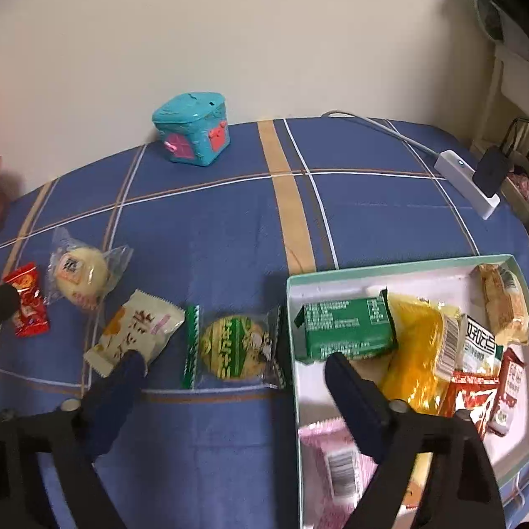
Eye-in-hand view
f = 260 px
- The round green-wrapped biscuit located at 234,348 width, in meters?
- I'd say 0.051 m.
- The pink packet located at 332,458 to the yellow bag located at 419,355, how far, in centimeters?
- Roughly 8.7 cm.
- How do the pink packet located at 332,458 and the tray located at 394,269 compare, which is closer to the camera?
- the pink packet
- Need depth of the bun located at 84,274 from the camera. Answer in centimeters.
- It's roughly 21.6 cm from the lens.
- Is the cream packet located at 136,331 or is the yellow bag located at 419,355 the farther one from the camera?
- The cream packet is the more distant one.
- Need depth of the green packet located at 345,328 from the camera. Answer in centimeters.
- Looks like 16.7 cm.
